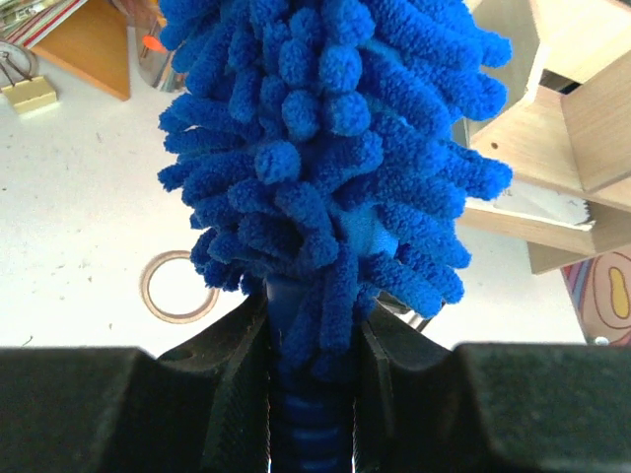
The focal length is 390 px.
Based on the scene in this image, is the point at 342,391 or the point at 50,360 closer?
the point at 50,360

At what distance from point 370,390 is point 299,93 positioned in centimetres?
6.4

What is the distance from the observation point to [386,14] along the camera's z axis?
0.257 feet

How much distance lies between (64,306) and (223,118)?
452 mm

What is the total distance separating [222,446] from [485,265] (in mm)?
697

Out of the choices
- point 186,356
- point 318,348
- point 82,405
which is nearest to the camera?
point 82,405

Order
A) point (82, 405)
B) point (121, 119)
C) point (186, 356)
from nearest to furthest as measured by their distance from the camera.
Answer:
point (82, 405) → point (186, 356) → point (121, 119)

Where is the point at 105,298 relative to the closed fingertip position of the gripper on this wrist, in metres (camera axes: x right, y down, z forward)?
(-0.250, 0.056, 0.309)

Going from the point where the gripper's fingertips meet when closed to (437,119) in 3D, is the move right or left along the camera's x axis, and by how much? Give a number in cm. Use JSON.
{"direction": "right", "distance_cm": 2.7}

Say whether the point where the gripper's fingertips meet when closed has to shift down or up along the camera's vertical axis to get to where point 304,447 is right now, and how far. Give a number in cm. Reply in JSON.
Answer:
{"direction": "down", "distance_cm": 3.8}

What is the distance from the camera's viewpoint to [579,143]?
456 mm

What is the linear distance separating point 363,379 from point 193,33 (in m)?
0.10

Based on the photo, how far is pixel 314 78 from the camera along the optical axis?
80 millimetres

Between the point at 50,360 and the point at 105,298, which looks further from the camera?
the point at 105,298

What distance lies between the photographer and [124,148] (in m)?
0.53

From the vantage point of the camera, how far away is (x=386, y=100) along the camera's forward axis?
8.1 centimetres

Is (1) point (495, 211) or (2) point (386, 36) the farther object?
(1) point (495, 211)

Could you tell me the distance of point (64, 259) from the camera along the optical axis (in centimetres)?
45.8

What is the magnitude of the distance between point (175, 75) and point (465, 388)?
2.035ft

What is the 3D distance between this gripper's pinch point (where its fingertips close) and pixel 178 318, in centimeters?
37.8

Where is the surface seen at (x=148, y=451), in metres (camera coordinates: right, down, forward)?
(-0.016, 0.021, 0.037)

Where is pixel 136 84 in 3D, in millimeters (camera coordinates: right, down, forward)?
(-267, -226, 572)

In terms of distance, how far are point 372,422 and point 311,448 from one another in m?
0.03

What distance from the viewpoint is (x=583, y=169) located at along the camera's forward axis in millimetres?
444

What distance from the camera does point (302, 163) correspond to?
0.09 m

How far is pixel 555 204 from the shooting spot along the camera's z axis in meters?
0.58

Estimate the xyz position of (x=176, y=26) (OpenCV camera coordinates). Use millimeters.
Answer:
(-37, -56, 103)
